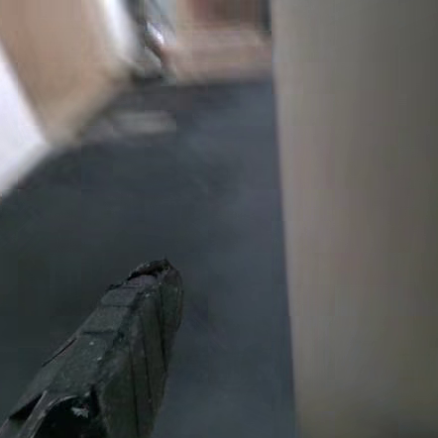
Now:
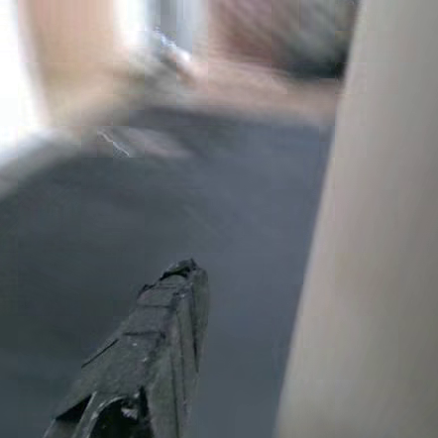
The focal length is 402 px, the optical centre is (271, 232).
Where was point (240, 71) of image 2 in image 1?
[220, 35]
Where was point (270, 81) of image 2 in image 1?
[253, 38]
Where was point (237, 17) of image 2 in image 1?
out of view
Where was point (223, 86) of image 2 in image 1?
[207, 55]
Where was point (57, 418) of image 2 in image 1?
on the gripper
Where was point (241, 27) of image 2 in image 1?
out of view
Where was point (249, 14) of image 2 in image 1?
out of view
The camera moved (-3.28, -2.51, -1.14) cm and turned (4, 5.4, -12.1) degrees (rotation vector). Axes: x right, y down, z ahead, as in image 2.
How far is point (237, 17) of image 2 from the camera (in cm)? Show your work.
Same point in image 1: out of view, so can't triangulate
Estimated depth ≈ 75.3 cm
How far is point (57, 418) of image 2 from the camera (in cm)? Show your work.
Same point in image 1: it moves with the camera, so can't triangulate
Estimated depth ≈ 6.0 cm
